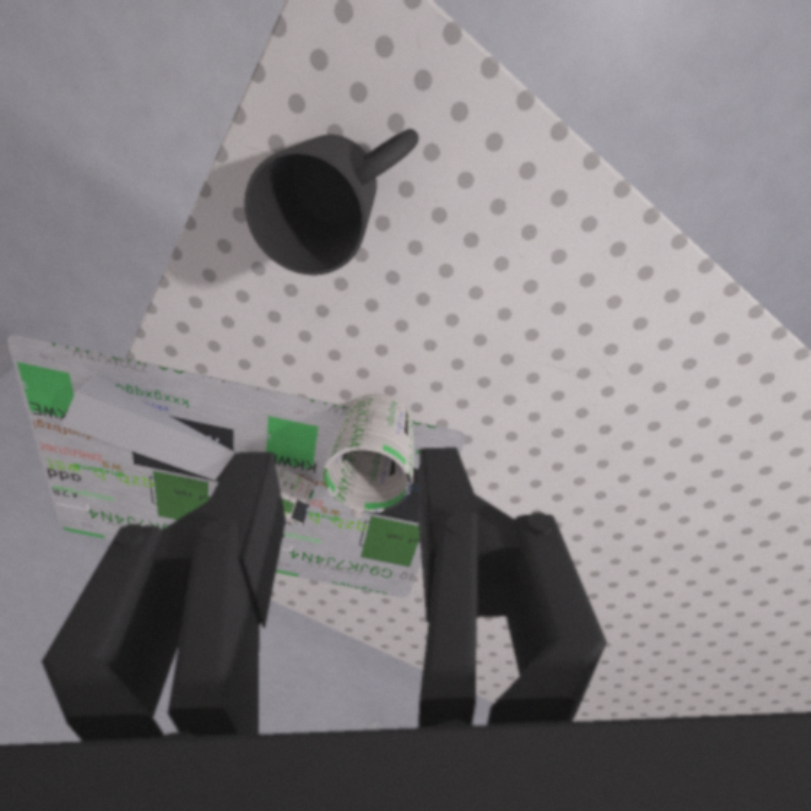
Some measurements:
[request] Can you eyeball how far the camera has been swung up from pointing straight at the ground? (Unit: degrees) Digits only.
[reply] 36
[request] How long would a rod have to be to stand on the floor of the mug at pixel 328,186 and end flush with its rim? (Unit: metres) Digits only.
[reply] 0.081
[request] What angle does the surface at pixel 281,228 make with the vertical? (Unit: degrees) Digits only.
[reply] 3
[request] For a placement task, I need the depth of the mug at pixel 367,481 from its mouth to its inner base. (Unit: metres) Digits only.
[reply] 0.075
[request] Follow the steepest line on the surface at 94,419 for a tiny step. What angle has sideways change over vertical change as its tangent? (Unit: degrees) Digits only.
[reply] 79
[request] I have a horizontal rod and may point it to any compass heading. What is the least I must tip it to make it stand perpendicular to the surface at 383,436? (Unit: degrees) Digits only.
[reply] 2
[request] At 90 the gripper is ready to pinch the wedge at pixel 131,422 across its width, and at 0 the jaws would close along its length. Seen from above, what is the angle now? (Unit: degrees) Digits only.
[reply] 37
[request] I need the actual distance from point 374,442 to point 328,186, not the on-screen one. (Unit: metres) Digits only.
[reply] 0.189
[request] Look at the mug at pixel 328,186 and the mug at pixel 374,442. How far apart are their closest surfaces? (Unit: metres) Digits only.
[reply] 0.138
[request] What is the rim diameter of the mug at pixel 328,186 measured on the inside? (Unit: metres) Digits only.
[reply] 0.066
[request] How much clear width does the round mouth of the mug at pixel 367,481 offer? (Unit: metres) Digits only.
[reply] 0.066
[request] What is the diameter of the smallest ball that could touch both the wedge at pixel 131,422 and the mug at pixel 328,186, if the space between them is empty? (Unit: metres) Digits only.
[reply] 0.250
